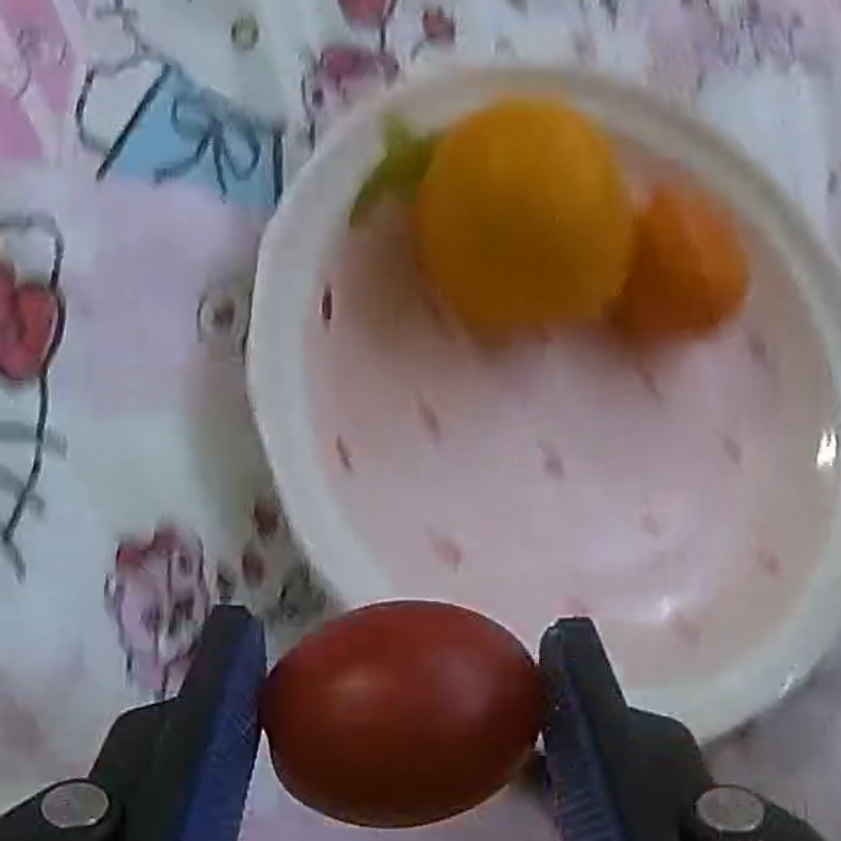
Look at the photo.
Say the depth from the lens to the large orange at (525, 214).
approx. 8.1in
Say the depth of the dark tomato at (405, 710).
approx. 4.3in
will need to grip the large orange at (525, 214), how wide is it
approx. 2.2in
